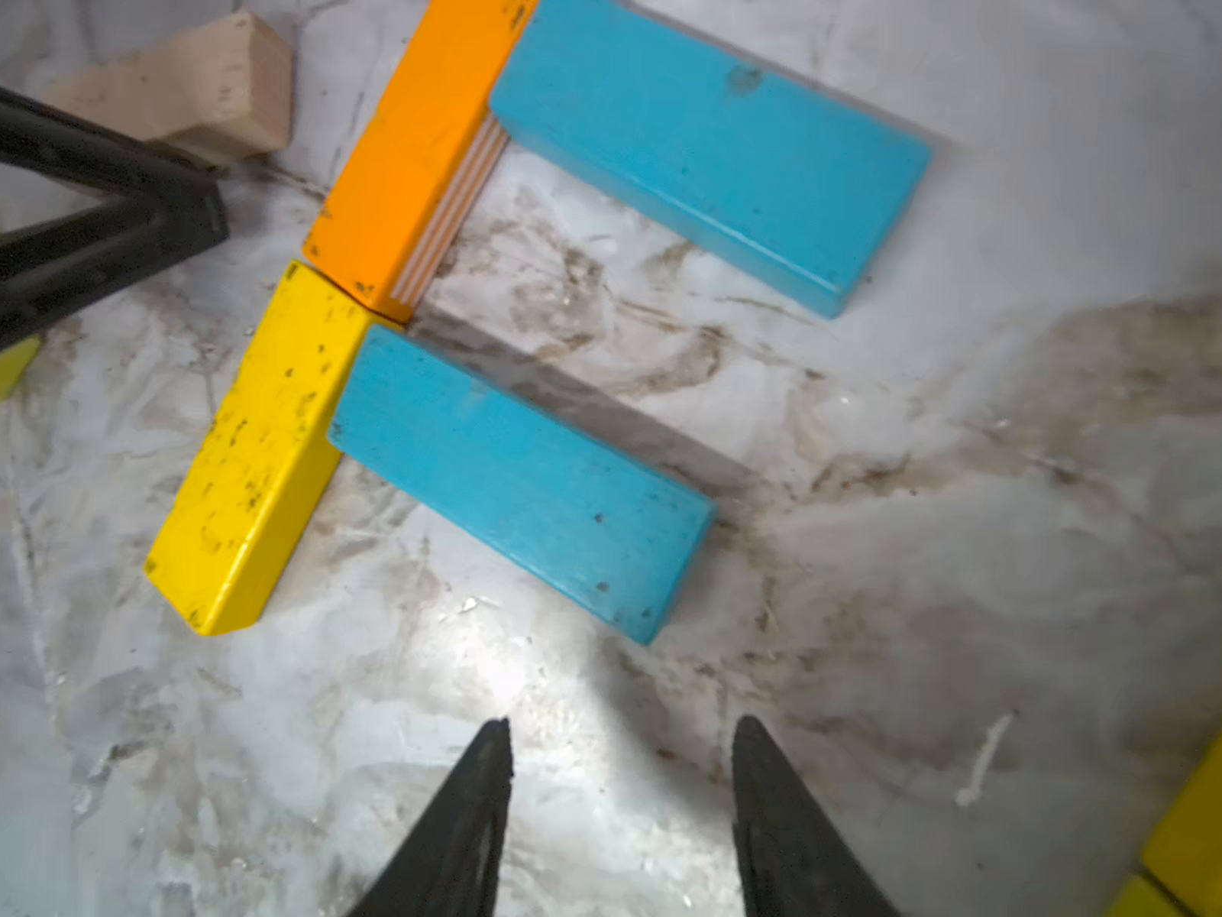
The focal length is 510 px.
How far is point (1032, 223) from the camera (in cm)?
9.7
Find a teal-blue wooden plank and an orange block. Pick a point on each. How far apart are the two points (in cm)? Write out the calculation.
Teal-blue wooden plank: pixel (605, 526), depth ≈ 10.2 cm
Orange block: pixel (421, 160), depth ≈ 12.1 cm
Difference in the image plane ≈ 8.9 cm
Depth difference = 12.1 − 10.2 = 1.9 cm
Total distance = √(difference in the image plane² + depth difference²) = √(8.9² + 1.9²) = 9.1 cm
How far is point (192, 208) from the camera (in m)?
0.137
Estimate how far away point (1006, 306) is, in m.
0.098
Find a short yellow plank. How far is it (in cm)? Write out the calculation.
Position in the image: (263, 466)
Edge pixels: (188, 621), (345, 295)
Size in the image = √((345 − 188)² + (621 − 295)²) = 362 px
True size ≈ 8.9 cm
Depth = focal length × true size ÷ size in the image = 510 × 8.9 ÷ 362 = 12.5 cm
